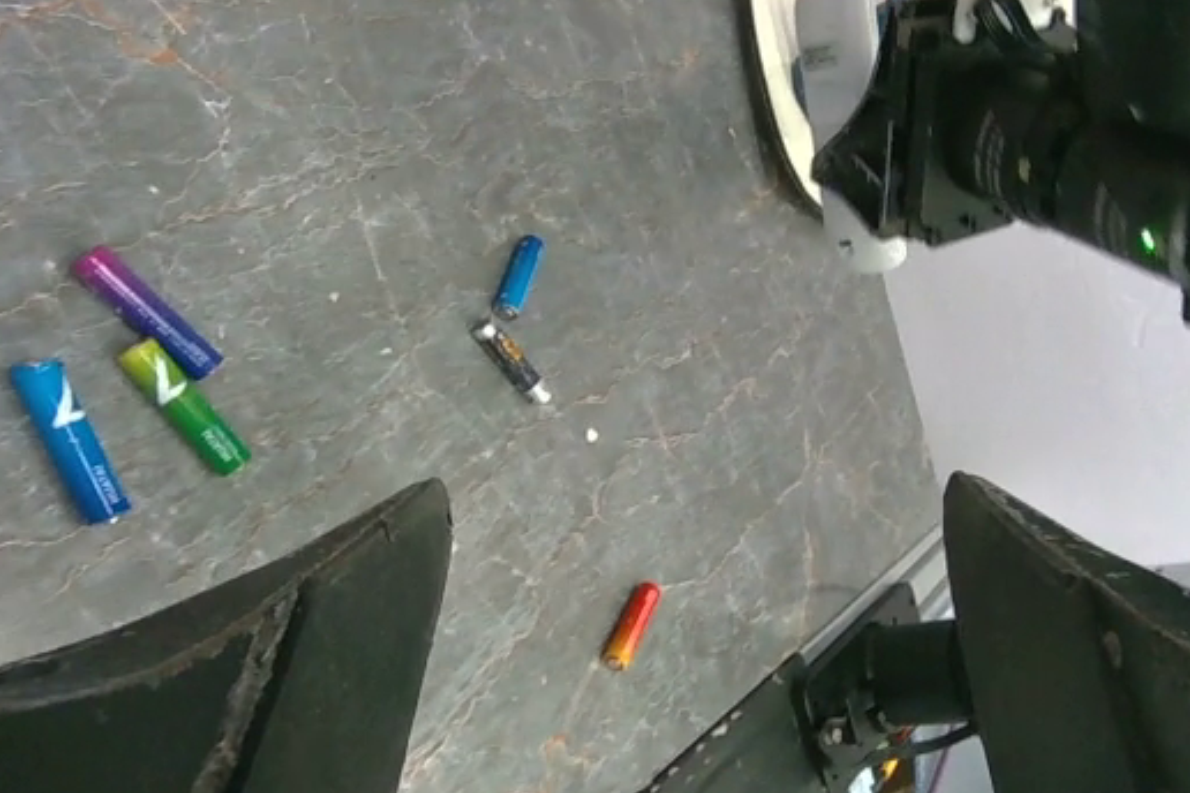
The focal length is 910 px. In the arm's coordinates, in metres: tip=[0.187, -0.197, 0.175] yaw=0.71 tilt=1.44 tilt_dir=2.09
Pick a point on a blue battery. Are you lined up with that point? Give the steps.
Blue battery: pixel (44, 390)
Spot straight below the gripper: (158, 629)
Gap right in the image ≈ -0.045 m
Gap up in the image ≈ 0.048 m
Image right, in the arm's axes = (cos(yaw), sin(yaw)) = (cos(0.71), sin(0.71)) = (0.758, 0.652)
Image up, in the arm's axes = (-sin(yaw), cos(yaw)) = (-0.652, 0.758)
Move = gap right * image right + gap up * image up = -0.045 * (0.758, 0.652) + 0.048 * (-0.652, 0.758) = (-0.065, 0.007) m
Target = tip + move = (0.187, -0.197) + (-0.065, 0.007) = (0.122, -0.190) m
Length of the move = sqrt((-0.065)^2 + 0.007^2) = 0.065 m
Lined up (within 0.02 m)? 0.065 >= 0.02, so no
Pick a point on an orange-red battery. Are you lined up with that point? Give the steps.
Orange-red battery: pixel (619, 651)
Spot straight below the gripper: (158, 629)
Gap right in the image ≈ 0.184 m
Gap up in the image ≈ 0.022 m (measured in the arm's xy plane; from this camera angle, the point appears below the landing spot)
Image right, in the arm's axes = (cos(yaw), sin(yaw)) = (cos(0.71), sin(0.71)) = (0.758, 0.652)
Image up, in the arm's axes = (-sin(yaw), cos(yaw)) = (-0.652, 0.758)
Move = gap right * image right + gap up * image up = 0.184 * (0.758, 0.652) + 0.022 * (-0.652, 0.758) = (0.125, 0.137) m
Target = tip + move = (0.187, -0.197) + (0.125, 0.137) = (0.312, -0.060) m
Length of the move = sqrt(0.125^2 + 0.137^2) = 0.185 m
Lined up (within 0.02 m)? 0.185 >= 0.02, so no
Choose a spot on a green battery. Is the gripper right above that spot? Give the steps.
Green battery: pixel (148, 363)
Spot straight below the gripper: (158, 629)
Gap right in the image ≈ -0.025 m
Gap up in the image ≈ 0.065 m
Image right, in the arm's axes = (cos(yaw), sin(yaw)) = (cos(0.71), sin(0.71)) = (0.758, 0.652)
Image up, in the arm's axes = (-sin(yaw), cos(yaw)) = (-0.652, 0.758)
Move = gap right * image right + gap up * image up = -0.025 * (0.758, 0.652) + 0.065 * (-0.652, 0.758) = (-0.061, 0.033) m
Target = tip + move = (0.187, -0.197) + (-0.061, 0.033) = (0.126, -0.164) m
Length of the move = sqrt((-0.061)^2 + 0.033^2) = 0.069 m
Lined up (within 0.02 m)? 0.069 >= 0.02, so no
